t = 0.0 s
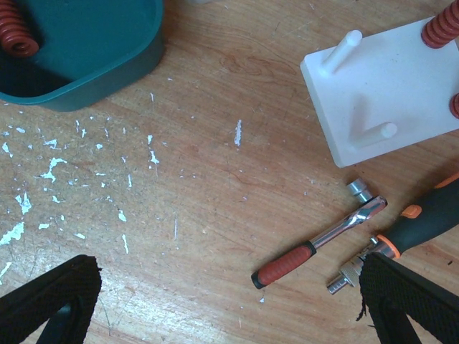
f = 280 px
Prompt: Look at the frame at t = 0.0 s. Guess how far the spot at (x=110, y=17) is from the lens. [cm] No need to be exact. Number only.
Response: 29

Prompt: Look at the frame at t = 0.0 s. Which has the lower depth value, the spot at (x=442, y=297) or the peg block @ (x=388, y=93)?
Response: spot at (x=442, y=297)

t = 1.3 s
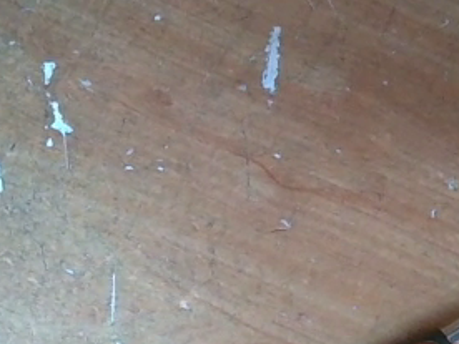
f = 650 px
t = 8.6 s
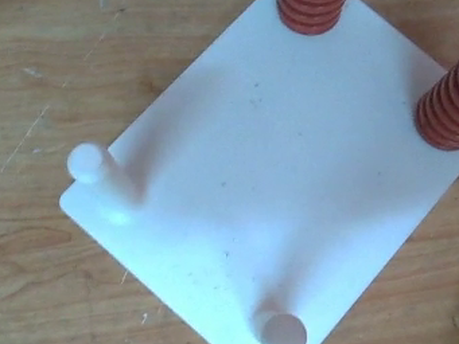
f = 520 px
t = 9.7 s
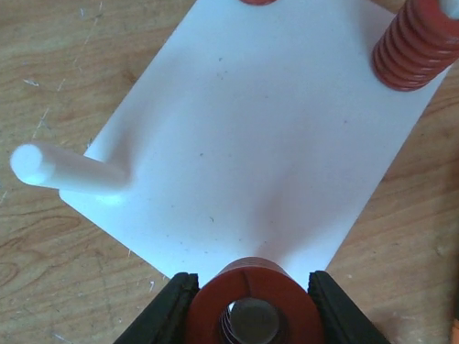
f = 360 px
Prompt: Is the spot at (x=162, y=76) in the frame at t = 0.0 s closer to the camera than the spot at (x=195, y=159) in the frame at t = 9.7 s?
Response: no

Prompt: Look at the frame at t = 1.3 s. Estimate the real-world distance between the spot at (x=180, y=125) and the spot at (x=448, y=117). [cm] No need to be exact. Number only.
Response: 11

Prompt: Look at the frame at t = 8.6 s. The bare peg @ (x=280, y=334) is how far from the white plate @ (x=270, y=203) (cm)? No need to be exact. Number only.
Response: 8

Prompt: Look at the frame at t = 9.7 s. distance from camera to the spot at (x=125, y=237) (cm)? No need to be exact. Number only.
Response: 16

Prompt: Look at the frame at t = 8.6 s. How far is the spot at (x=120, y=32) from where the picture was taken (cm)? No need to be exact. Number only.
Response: 25

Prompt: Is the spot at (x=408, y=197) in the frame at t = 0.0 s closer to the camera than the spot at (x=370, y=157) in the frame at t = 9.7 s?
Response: no

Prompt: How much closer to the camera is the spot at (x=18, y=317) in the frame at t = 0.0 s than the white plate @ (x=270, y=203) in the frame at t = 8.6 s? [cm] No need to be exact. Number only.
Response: 16

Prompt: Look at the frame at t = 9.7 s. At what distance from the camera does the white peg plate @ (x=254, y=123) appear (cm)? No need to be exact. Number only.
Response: 16

